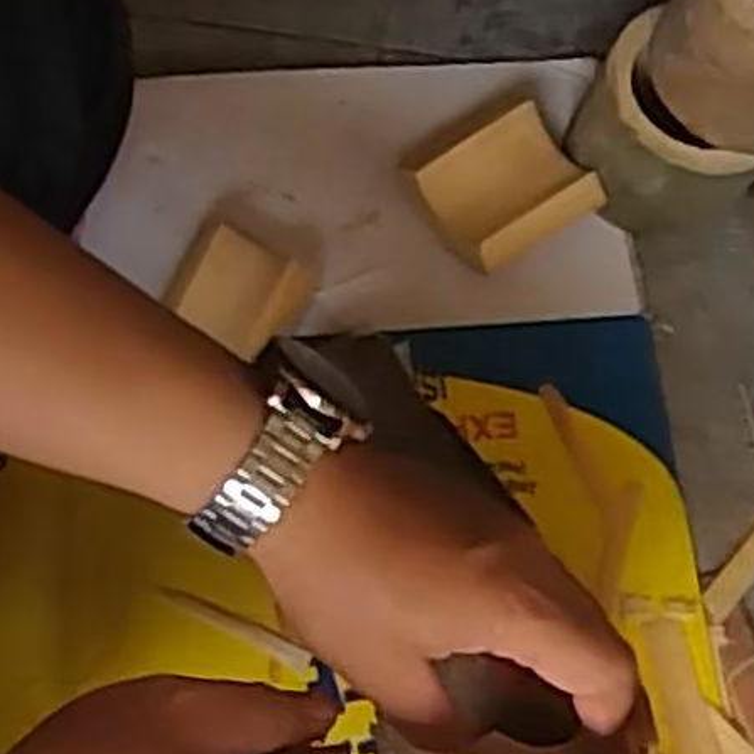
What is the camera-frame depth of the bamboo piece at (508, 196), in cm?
59.1
